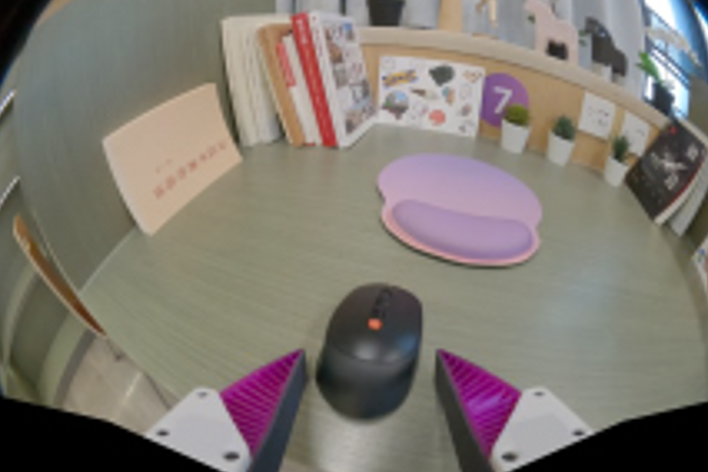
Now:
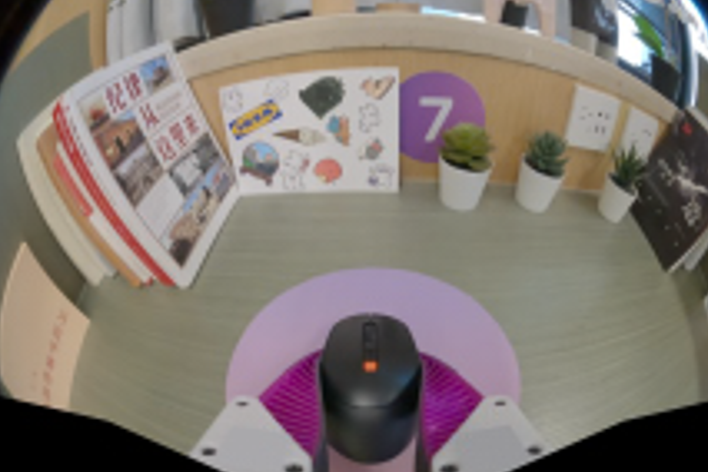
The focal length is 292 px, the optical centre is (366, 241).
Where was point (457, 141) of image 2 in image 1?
[512, 110]
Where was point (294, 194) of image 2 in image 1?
[412, 128]
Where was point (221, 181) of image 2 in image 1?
[369, 108]
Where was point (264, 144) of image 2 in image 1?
[402, 94]
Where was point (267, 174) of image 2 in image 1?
[399, 112]
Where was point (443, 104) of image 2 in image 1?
[506, 93]
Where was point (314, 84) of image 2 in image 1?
[438, 67]
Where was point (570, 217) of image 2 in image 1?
[580, 173]
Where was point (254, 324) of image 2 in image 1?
[395, 162]
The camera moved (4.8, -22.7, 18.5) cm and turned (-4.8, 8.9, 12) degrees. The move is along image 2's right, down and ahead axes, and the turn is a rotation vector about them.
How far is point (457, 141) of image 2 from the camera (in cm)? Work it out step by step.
In image 1: (512, 110)
Lens distortion: too large to triangulate
Depth by eye ≈ 28.8 cm
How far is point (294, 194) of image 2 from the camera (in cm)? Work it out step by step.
In image 1: (412, 128)
Lens distortion: too large to triangulate
Depth by eye ≈ 36.6 cm
